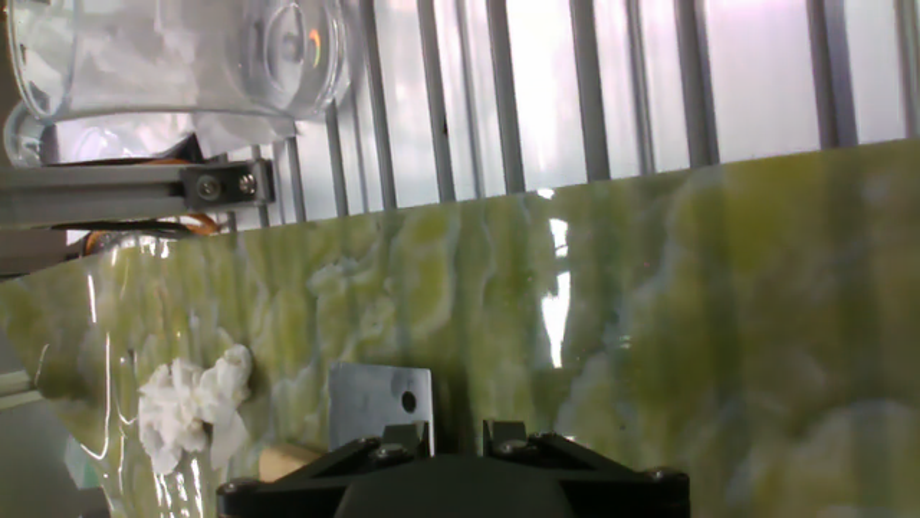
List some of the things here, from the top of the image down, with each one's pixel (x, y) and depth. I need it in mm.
- clear glass cup: [288, 81]; 344 mm
- metal wire rack: [446, 100]; 293 mm
- crumpled white tissue: [174, 406]; 480 mm
- wooden handle: [276, 462]; 385 mm

